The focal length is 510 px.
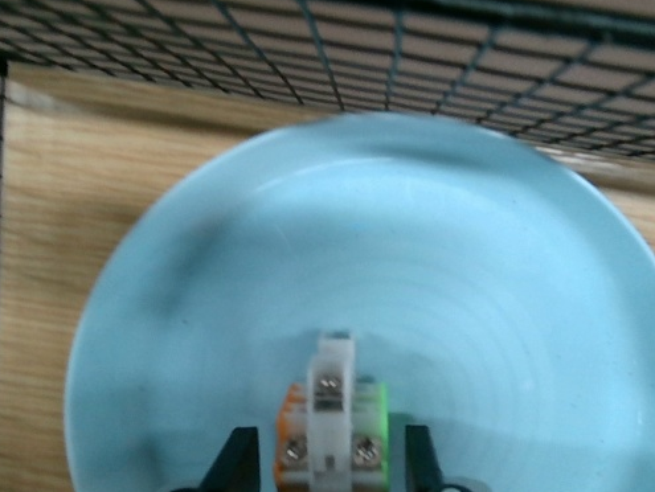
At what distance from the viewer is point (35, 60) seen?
0.158 metres

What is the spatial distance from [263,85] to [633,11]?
25.5cm

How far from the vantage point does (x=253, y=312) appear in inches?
6.42

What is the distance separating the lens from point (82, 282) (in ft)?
0.554

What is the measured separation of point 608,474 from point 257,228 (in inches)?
5.51

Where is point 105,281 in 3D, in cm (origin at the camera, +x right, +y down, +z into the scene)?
(-6.3, 1.0, 14.9)

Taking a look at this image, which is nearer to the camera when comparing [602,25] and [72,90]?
[602,25]

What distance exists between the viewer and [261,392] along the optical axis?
0.167 metres

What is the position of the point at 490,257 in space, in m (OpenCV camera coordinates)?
(0.050, 0.003, 0.156)

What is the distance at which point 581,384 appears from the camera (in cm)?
15.9

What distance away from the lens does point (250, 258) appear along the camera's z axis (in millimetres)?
160

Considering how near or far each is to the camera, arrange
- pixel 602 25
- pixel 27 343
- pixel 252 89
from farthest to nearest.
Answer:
1. pixel 27 343
2. pixel 252 89
3. pixel 602 25

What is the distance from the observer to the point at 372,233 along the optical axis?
6.18 inches

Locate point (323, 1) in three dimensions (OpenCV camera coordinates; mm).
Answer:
(-1, -38, 80)

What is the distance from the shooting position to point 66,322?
0.560ft

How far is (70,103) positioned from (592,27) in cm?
14.8

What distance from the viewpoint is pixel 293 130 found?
0.463 feet

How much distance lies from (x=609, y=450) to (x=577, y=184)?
0.090 meters

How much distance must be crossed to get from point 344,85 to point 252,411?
106 mm

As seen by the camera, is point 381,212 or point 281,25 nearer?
point 281,25

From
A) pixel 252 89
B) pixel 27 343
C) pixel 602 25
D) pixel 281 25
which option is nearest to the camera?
pixel 602 25
